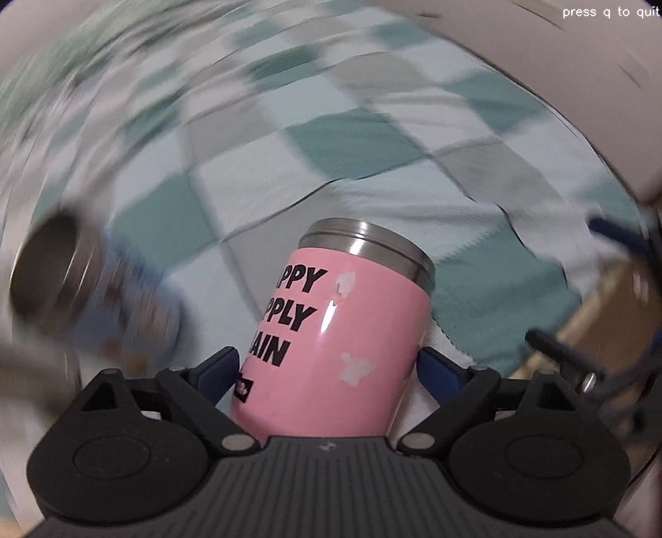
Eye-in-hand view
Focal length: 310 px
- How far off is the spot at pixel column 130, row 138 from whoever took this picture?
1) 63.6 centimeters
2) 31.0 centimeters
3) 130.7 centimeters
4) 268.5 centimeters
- 2
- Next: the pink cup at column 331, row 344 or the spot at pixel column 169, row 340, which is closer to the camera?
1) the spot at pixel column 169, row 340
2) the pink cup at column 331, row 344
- 2
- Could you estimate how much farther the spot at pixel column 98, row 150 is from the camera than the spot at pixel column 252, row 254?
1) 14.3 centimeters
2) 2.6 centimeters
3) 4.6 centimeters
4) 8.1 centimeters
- 4
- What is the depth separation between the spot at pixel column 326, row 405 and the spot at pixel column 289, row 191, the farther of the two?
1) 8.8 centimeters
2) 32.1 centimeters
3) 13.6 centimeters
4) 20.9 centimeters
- 3
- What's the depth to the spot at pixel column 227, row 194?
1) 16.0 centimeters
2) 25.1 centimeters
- 2
